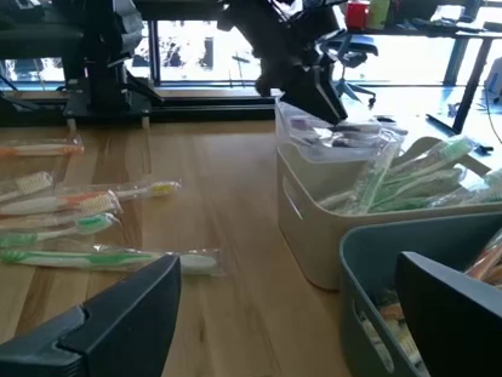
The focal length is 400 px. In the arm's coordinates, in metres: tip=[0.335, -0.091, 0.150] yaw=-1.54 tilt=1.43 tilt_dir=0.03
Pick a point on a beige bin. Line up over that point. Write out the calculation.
Beige bin: pixel (314, 228)
Spot straight below the gripper: below the image
Gap right in the image ~ 0.036 m
Gap up in the image ~ 0.170 m
Image right, in the arm's axes = (cos(yaw), sin(yaw)) = (cos(-1.54), sin(-1.54)) = (0.031, -1.000)
Image up, in the arm's axes = (-sin(yaw), cos(yaw)) = (1.000, 0.031)
Move = gap right * image right + gap up * image up = 0.036 * (0.031, -1.000) + 0.170 * (1.000, 0.031) = (0.171, -0.031) m
New position = tip + move = (0.335, -0.091) + (0.171, -0.031) = (0.506, -0.122) m
Distance to move = sqrt(0.171**2 + (-0.031)**2) = 0.174 m
Lined up to begin with (within 0.02 m)? 0.174 >= 0.02, so no
